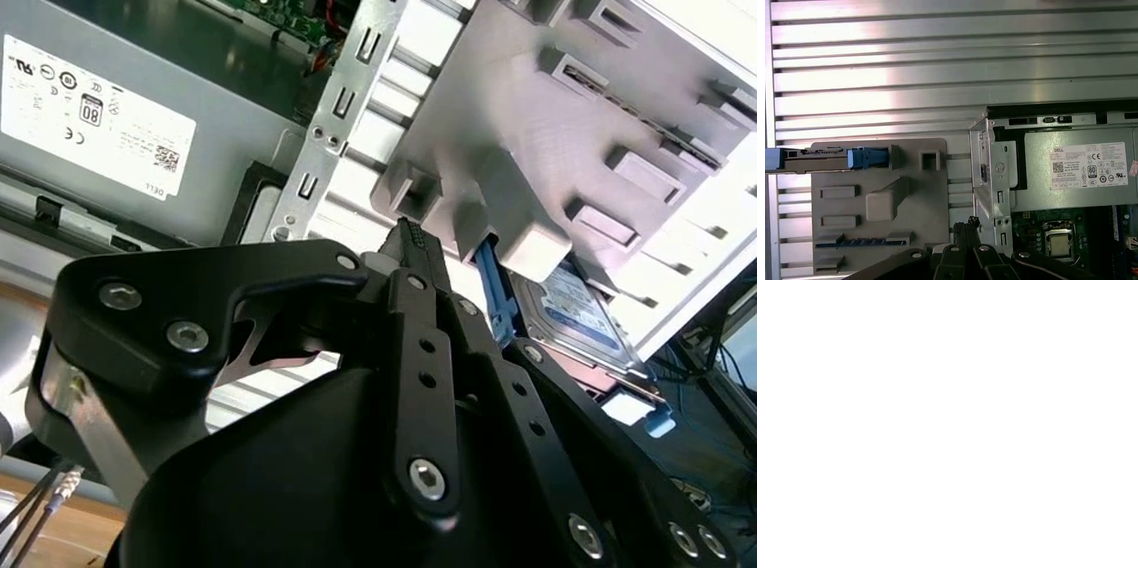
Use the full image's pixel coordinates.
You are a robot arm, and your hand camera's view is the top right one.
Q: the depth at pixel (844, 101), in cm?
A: I'd estimate 38 centimeters.
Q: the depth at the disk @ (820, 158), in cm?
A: I'd estimate 22 centimeters.
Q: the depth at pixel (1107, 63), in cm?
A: I'd estimate 39 centimeters.
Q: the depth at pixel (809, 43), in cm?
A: I'd estimate 38 centimeters.
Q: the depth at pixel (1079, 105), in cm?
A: I'd estimate 21 centimeters.
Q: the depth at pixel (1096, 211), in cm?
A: I'd estimate 36 centimeters.
